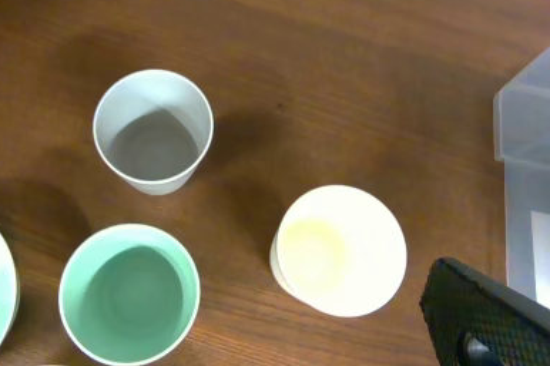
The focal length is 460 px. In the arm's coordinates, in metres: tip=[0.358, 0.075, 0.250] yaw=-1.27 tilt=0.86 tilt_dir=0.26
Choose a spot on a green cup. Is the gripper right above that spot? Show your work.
Green cup: pixel (130, 291)
Spot straight below the gripper: (190, 306)
Gap right in the picture ≈ -0.043 m
Gap up in the picture ≈ 0.011 m
Picture right, in the arm's axes = (cos(yaw), sin(yaw)) = (cos(-1.27), sin(-1.27)) = (0.296, -0.955)
Picture up, in the arm's axes = (-sin(yaw), cos(yaw)) = (0.955, 0.296)
Move = gap right · picture right + gap up · picture up = -0.043 · (0.296, -0.955) + 0.011 · (0.955, 0.296) = (-0.002, 0.044) m
Goal = tip + move = (0.358, 0.075) + (-0.002, 0.044) = (0.356, 0.119) m
Distance to move = √((-0.002)² + 0.044²) = 0.044 m
Lined up (within 0.02 m)? 0.044 ≥ 0.02, so no
